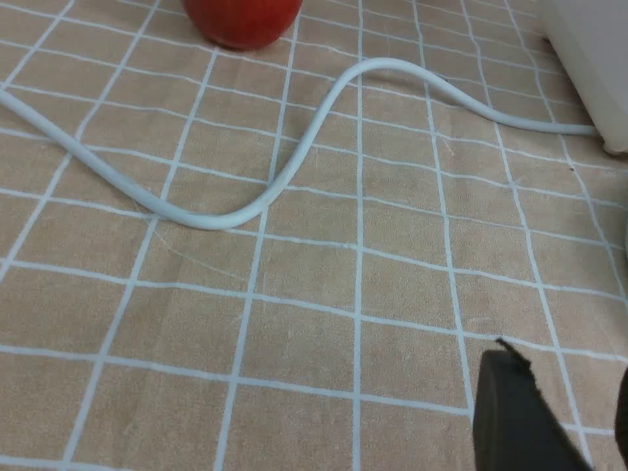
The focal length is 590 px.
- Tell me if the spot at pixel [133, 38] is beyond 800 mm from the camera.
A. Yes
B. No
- B.
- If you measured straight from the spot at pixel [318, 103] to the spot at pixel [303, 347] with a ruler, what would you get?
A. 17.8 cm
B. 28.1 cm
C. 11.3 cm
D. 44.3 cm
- A.
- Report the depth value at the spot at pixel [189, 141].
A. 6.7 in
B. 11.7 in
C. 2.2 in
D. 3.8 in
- B.
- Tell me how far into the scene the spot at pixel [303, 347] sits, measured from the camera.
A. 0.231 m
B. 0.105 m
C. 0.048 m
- A.
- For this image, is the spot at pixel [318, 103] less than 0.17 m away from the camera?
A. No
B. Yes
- A.
